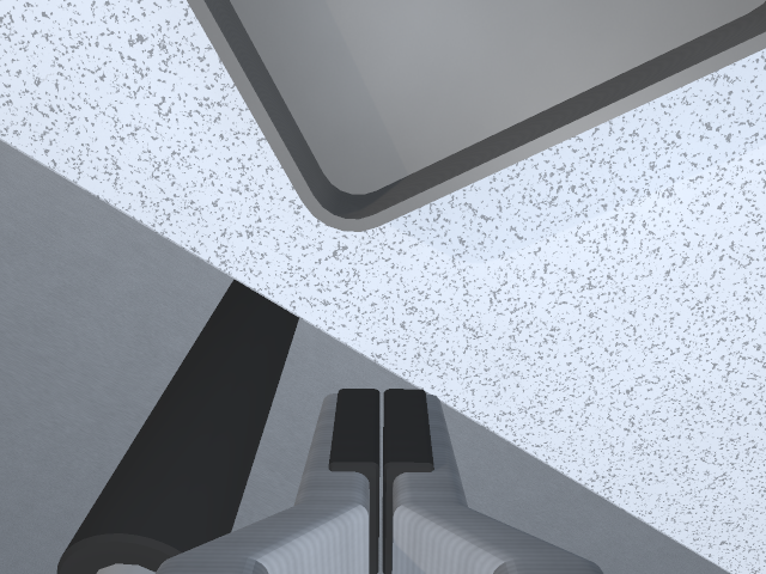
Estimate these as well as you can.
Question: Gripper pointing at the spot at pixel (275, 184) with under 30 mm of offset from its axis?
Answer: No

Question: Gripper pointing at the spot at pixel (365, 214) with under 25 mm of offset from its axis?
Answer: Yes

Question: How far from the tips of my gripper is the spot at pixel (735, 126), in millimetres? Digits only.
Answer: 205

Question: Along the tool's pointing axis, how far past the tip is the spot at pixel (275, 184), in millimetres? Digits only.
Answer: 146

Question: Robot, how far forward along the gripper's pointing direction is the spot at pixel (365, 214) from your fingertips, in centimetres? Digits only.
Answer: 11.3

